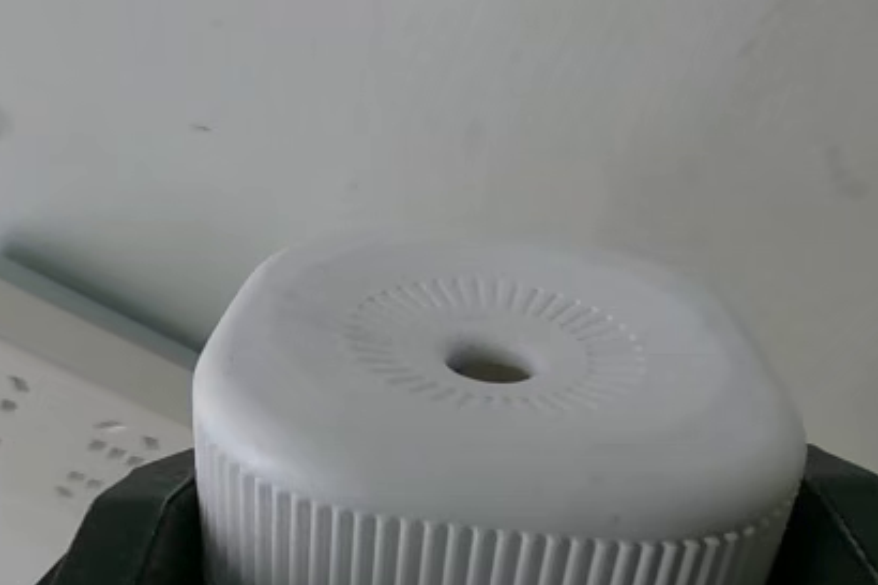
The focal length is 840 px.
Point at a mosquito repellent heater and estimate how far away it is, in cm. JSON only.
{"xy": [493, 502], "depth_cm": 6.4}
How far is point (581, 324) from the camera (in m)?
0.088
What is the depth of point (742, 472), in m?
0.067
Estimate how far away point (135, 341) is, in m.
0.232
